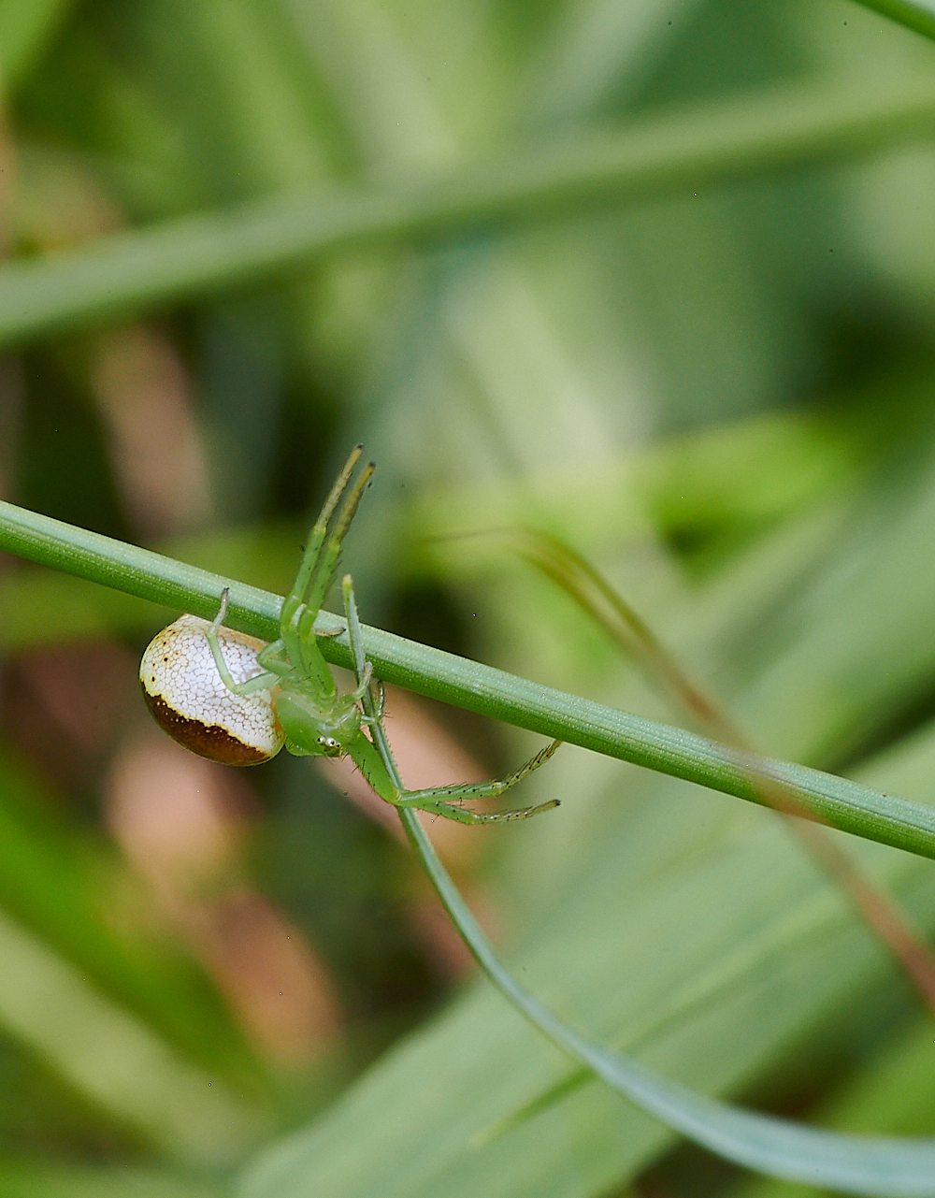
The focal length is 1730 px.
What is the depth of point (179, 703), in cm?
4.9
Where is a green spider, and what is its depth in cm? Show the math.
Location: (294, 683)
Opposite edges: (179, 618), (535, 813)
Apparent size = √((535 - 179)² + (813 - 618)²) = 406 px
Actual size ≈ 1.1 cm
Depth = focal length × actual size / apparent size = 1730 × 1.1 / 406 = 4.7 cm
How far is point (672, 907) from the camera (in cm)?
5.8
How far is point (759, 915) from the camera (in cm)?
5.6
